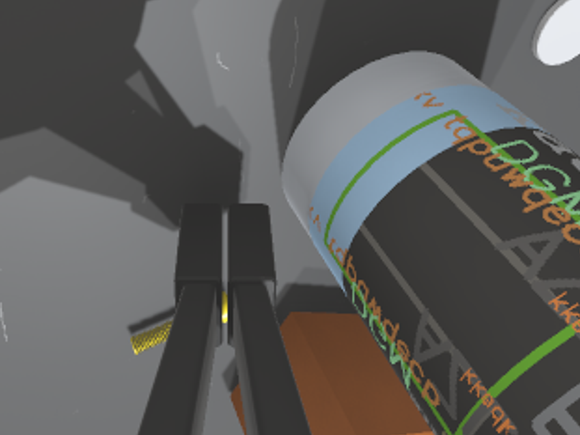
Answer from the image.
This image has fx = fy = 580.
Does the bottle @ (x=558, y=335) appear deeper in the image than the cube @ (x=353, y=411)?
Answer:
No.
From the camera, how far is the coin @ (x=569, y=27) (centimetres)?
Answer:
14.7 cm.
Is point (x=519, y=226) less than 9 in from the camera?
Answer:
Yes.
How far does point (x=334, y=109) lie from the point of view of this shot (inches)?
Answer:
5.0 in.
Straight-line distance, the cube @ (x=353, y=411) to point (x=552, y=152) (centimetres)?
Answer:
9.0 cm.
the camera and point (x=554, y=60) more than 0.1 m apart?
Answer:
Yes.
